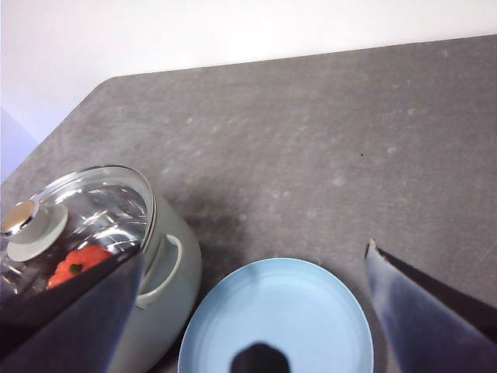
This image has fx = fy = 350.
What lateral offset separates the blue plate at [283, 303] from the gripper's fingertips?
Right: 0.034 m.
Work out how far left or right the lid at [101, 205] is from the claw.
Left: 0.204 m.
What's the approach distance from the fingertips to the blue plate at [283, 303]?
About 0.209 m.
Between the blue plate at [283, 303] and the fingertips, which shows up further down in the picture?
The blue plate at [283, 303].
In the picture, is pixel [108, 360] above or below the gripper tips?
Below.
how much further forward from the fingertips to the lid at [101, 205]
About 0.312 m.
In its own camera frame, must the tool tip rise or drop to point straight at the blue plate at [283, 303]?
Down.
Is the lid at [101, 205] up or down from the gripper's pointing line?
Down.
